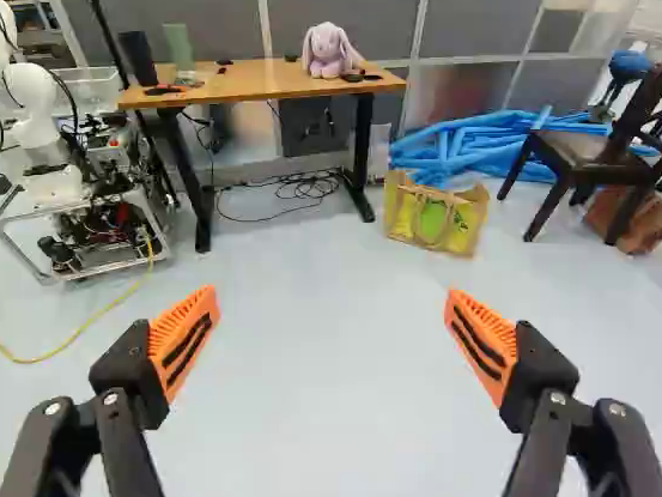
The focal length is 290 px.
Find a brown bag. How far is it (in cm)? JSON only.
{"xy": [638, 217], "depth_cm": 137.0}
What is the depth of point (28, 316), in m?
1.132
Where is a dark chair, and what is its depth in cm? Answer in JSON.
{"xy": [588, 157], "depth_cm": 126.7}
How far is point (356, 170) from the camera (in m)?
1.648
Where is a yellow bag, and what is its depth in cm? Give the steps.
Position in the image: (437, 217)
Edge pixels: (383, 205), (484, 222)
Size in the image = √((484 - 383)² + (222 - 205)²) = 102 px
Real size ≈ 47.6 cm
Depth = focal length · real size / size in the image = 290 · 47.6 / 102 = 135.3 cm
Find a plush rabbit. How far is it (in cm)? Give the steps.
Position in the image: (329, 52)
Edge pixels: (301, 56), (352, 45)
Size in the image = √((352 - 301)² + (56 - 45)²) = 52 px
Real size ≈ 20.9 cm
Depth = focal length · real size / size in the image = 290 · 20.9 / 52 = 116.6 cm
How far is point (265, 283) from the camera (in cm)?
127.9
